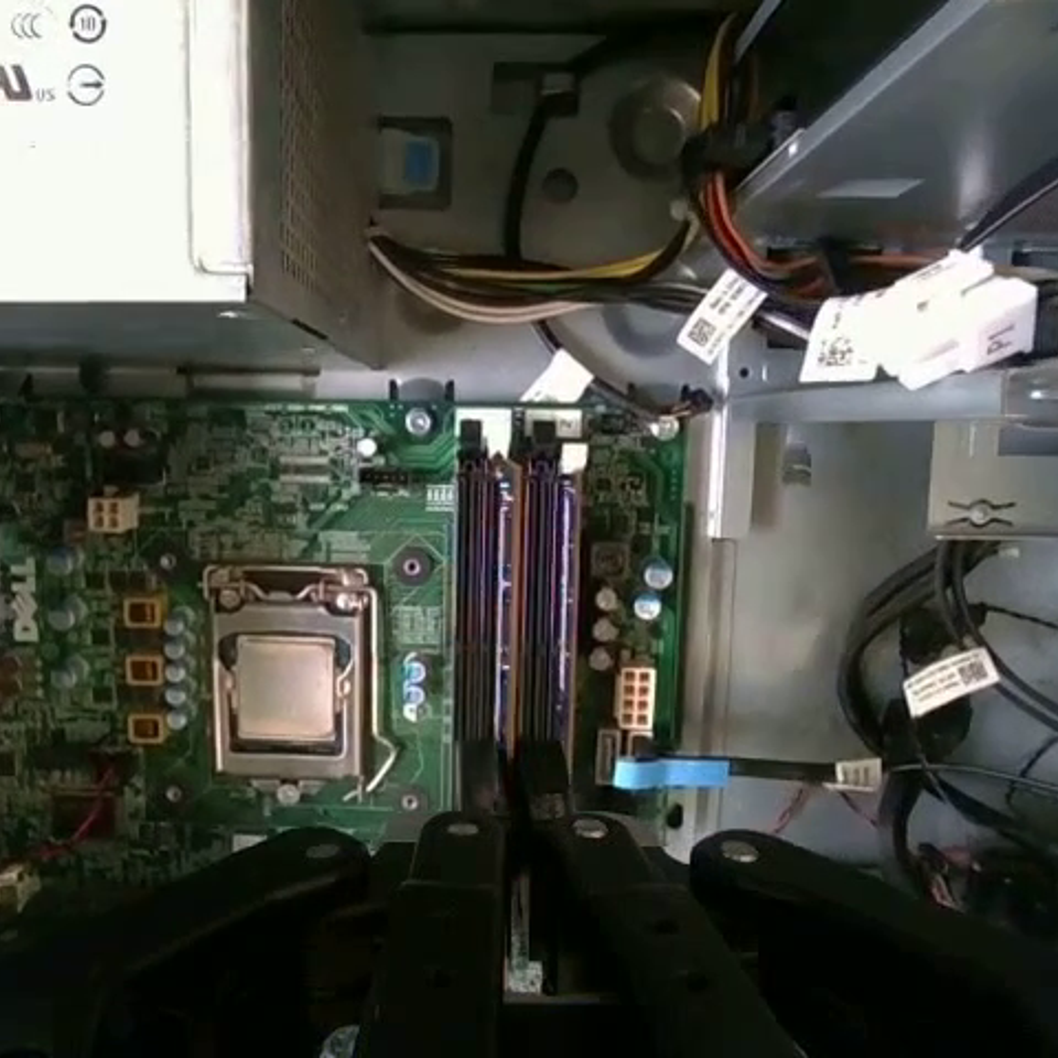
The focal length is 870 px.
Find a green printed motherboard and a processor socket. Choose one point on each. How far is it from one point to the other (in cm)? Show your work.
Green printed motherboard: pixel (179, 605), depth ~ 26.8 cm
Processor socket: pixel (292, 627), depth ~ 26.4 cm
Offset across the image ~ 3.6 cm
Depth offset = 26.8 - 26.4 = 0.4 cm
Distance = sqrt(offset across the image**2 + depth offset**2) = sqrt(3.6**2 + 0.4**2) = 3.6 cm
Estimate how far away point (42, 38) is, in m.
0.113
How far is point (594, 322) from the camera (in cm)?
26.3
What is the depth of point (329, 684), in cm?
26.5
